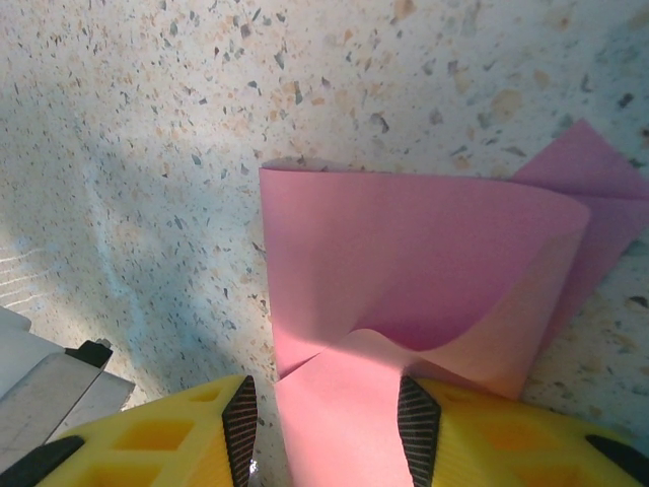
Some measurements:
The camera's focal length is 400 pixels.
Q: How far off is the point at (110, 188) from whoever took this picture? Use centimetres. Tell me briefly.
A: The z-distance from the camera to the point at (110, 188) is 15.9 cm.
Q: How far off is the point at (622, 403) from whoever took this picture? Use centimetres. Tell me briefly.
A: The z-distance from the camera to the point at (622, 403) is 6.4 cm.
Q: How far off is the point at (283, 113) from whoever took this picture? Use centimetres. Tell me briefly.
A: The z-distance from the camera to the point at (283, 113) is 9.1 cm.
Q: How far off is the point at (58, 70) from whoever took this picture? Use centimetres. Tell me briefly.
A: The z-distance from the camera to the point at (58, 70) is 15.8 cm.
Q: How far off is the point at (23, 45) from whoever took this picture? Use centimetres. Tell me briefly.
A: The z-distance from the camera to the point at (23, 45) is 17.2 cm.
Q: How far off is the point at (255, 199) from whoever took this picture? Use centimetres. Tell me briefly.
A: The z-distance from the camera to the point at (255, 199) is 10.6 cm.
